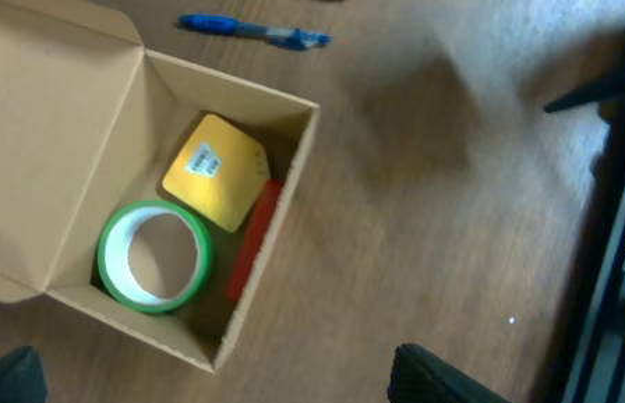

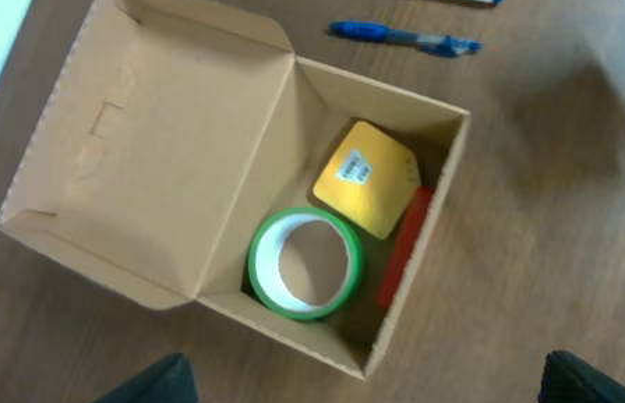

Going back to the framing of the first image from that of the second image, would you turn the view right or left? right
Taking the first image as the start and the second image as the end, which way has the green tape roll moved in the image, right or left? right
